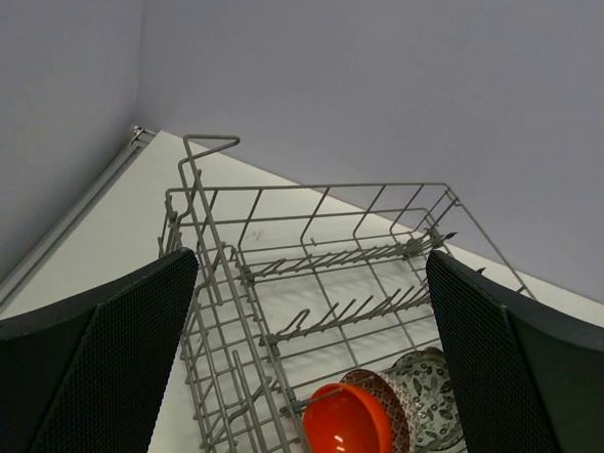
fingertips to the orange bowl at (x=348, y=425) along approach axis (millimetres): 19
the orange bowl at (x=348, y=425) left/right of gripper: right
